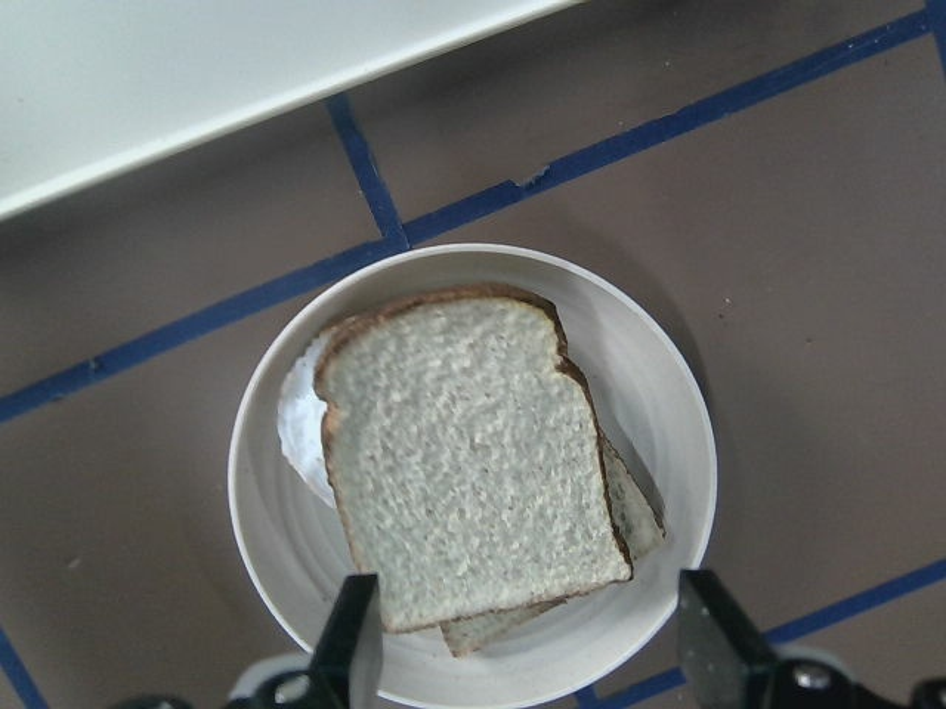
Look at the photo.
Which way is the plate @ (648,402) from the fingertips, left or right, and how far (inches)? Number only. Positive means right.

+2.3

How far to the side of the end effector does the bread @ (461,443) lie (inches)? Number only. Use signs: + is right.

-0.7

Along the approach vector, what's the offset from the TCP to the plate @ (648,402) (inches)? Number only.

5.1

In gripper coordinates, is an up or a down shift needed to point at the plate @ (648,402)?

up

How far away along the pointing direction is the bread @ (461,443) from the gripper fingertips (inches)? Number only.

3.8

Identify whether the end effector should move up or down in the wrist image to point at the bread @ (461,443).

up

